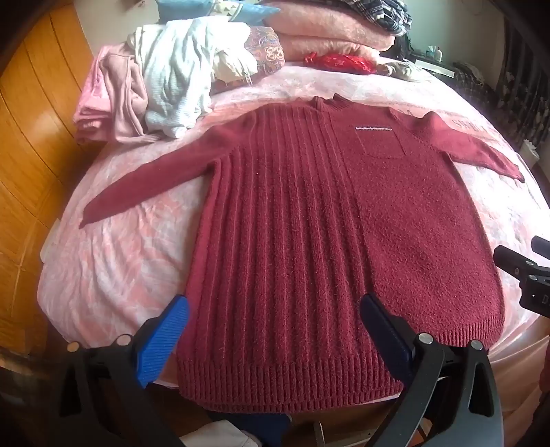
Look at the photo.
**Question:** How far does the camera sit from point <211, 290> (cm)? Answer in JSON.
**Answer:** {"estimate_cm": 25.3}

**Question:** Which object has the greater depth, point <296, 252> or point <162, 70>? Answer in JSON.
**Answer:** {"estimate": "point <162, 70>"}

**Question:** Estimate the distance from the camera to point <382, 375>. Measure in cm. Answer in JSON.
**Answer:** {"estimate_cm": 16.6}

**Question:** Which has the larger distance to the camera, point <130, 211> or point <301, 210>? Answer in JSON.
**Answer:** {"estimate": "point <130, 211>"}

